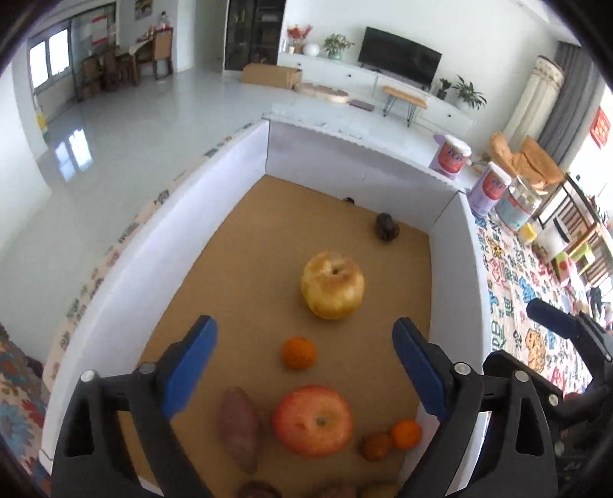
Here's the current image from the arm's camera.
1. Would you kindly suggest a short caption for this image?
Gripper above a box of produce
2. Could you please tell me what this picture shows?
A black gripper with blue pads is held over an open, white-walled box containing round and elongated fruit-like items in a bright living room.
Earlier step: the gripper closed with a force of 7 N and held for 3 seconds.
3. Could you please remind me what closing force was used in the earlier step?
7 N
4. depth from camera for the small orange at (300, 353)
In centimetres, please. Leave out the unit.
19.3
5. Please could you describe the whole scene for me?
An open box with white walls and a brown bottom sits on a patterned tablecloth, with red, yellow, orange and dark items inside it. The blue-padded fingers of a black gripper reach in from the bottom of the view. Behind the box is a bright room with a shiny floor, a television on a white cabinet, potted plants and a dining area.
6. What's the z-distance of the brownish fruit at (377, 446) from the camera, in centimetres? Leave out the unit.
14.6
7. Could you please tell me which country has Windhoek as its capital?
Namibia
